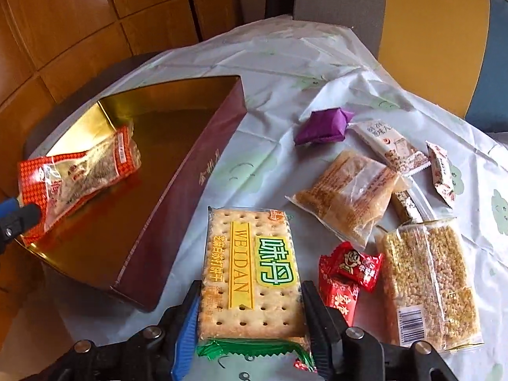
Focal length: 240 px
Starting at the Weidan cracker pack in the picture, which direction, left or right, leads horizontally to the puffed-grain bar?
right
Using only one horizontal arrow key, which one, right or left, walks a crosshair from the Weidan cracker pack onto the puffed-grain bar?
right
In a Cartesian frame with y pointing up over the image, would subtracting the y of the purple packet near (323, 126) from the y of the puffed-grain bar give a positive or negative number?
negative
